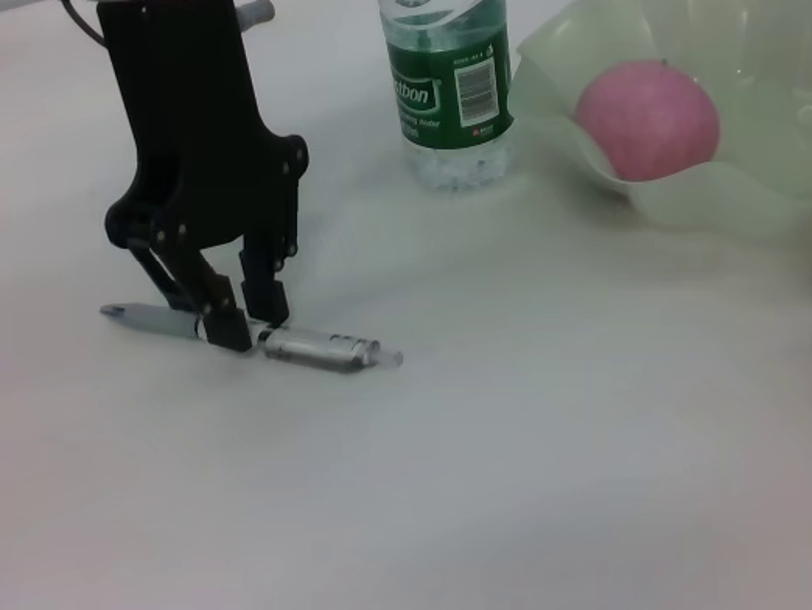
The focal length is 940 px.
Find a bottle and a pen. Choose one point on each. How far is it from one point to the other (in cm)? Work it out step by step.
Bottle: pixel (442, 36), depth ≈ 43.1 cm
Pen: pixel (319, 354), depth ≈ 39.3 cm
Difference in the image plane ≈ 15.0 cm
Depth difference = 43.1 - 39.3 = 3.8 cm
Total distance = √(difference in the image plane² + depth difference²) = √(15.0² + 3.8²) = 15.5 cm
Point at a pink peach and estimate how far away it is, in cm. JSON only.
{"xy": [647, 120], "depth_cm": 42.2}
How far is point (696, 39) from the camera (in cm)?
52.0
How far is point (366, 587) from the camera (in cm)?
30.9
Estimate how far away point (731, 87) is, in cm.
51.2
